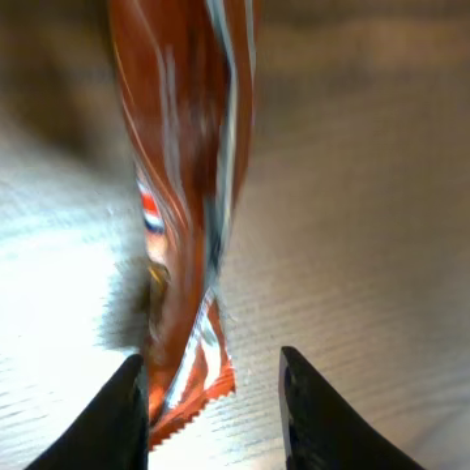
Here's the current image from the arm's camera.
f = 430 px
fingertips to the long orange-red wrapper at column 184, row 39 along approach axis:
5 centimeters
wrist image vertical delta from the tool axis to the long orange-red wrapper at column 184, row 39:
Up: 7 centimeters
